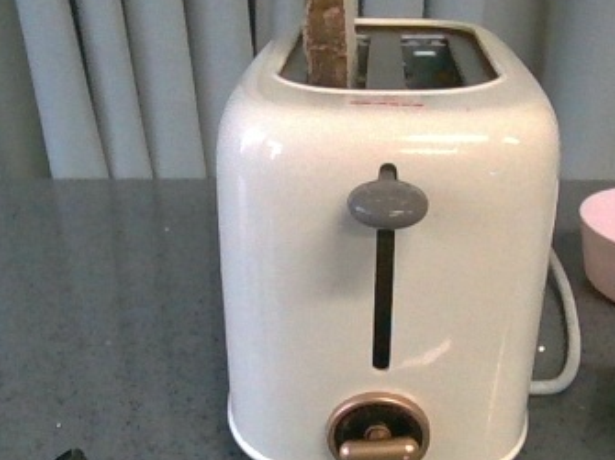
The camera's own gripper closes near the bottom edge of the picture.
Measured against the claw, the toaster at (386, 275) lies right.
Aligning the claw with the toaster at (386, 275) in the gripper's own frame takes 13 millimeters right and 45 millimeters down.
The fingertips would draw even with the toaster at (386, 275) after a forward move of 140 millimeters.
